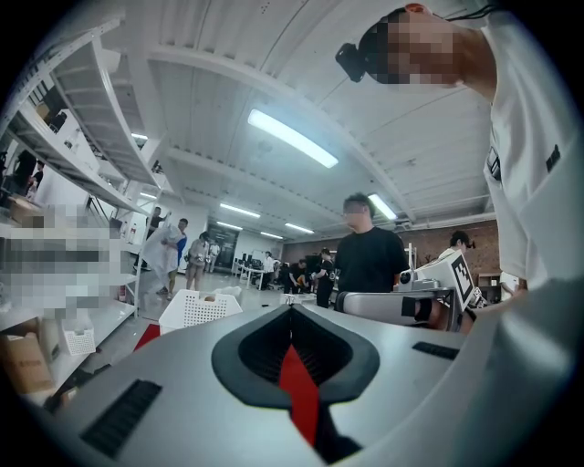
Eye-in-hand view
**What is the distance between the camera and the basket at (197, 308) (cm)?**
It's 55.1 cm away.

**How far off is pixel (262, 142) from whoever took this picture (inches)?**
61.2 in.

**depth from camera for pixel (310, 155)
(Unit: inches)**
I'd estimate 65.5 in.

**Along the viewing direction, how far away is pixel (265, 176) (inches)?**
Around 115.8 in.

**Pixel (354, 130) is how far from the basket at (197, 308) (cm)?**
Best guess: 237.6 cm.

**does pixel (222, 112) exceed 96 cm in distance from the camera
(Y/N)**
Y

